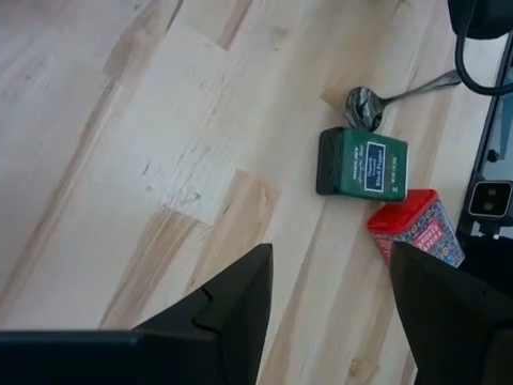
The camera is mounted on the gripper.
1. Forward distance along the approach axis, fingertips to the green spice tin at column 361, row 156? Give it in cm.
20 cm
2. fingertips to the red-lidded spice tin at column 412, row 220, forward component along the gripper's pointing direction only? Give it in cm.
19 cm
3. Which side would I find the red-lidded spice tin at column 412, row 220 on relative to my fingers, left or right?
right
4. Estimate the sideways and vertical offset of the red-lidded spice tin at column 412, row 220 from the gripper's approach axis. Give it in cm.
right 9 cm; down 7 cm
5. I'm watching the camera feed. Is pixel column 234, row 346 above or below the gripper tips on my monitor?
below
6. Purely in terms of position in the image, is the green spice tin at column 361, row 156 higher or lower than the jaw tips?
higher
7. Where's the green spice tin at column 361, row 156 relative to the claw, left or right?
right
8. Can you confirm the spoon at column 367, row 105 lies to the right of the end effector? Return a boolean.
true
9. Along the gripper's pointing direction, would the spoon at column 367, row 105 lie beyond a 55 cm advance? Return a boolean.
false
